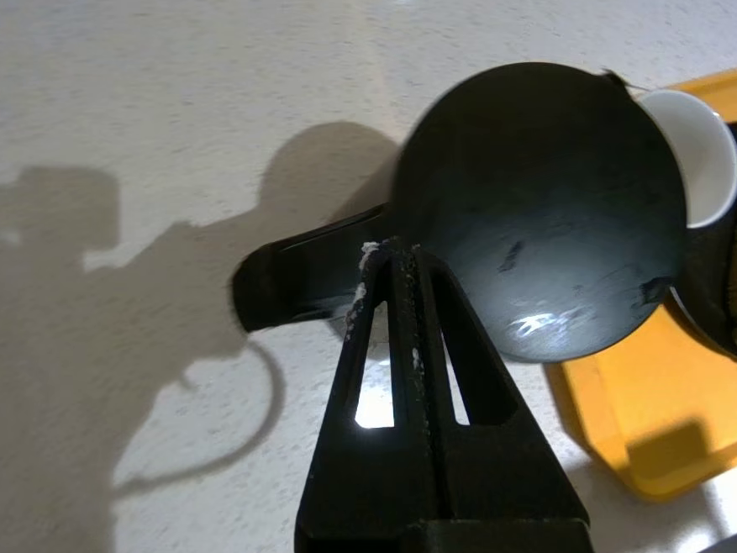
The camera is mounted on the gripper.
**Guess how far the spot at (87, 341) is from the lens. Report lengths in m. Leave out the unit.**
0.369

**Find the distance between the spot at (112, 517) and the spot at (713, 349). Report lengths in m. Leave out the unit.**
0.479

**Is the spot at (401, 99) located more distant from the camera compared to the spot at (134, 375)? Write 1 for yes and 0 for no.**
1

